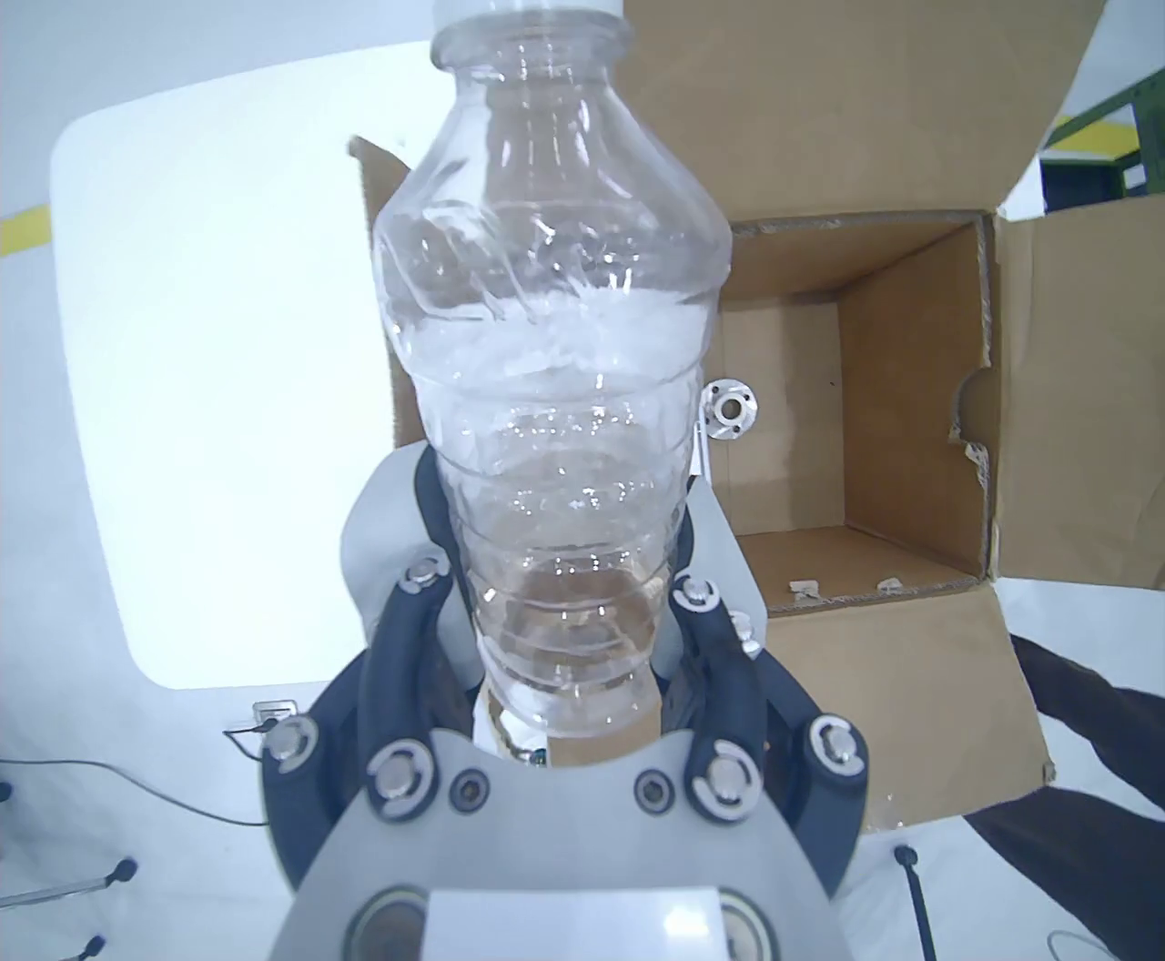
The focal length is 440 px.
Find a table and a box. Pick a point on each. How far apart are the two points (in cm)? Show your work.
Table: pixel (227, 363), depth ~ 40.0 cm
Box: pixel (910, 383), depth ~ 31.6 cm
Difference across the image ~ 58.5 cm
Depth difference = 40.0 - 31.6 = 8.4 cm
Distance = sqrt(difference across the image**2 + depth difference**2) = sqrt(58.5**2 + 8.4**2) = 59.1 cm
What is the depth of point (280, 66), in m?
0.36
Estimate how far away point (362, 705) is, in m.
0.07
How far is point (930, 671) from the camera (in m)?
0.24
